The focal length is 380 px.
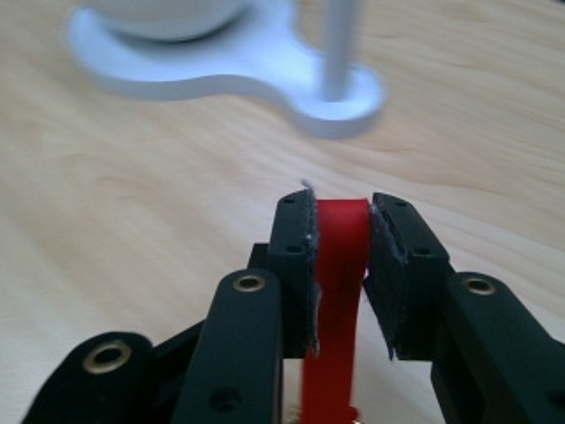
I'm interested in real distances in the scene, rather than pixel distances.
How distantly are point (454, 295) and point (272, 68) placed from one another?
0.719 feet

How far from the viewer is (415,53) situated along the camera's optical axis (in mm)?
274

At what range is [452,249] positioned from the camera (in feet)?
0.607

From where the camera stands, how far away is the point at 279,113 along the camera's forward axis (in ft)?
0.806

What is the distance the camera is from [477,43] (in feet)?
0.910

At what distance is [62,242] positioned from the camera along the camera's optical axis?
7.96 inches

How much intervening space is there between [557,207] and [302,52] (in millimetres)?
185

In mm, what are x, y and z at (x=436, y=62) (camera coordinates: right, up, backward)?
(111, 107, -267)

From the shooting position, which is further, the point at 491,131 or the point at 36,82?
the point at 36,82

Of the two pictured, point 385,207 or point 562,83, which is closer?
point 385,207

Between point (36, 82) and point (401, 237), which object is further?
point (36, 82)

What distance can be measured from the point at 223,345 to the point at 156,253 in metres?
0.147

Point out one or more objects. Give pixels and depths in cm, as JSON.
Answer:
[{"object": "red strip", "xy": [339, 265], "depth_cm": 9.6}]

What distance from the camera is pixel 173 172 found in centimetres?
22.4

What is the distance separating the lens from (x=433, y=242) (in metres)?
0.077

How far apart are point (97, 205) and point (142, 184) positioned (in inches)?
0.99

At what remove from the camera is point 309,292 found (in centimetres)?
7.9

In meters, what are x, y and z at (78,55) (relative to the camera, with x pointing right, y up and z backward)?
(-0.139, 0.107, -0.271)
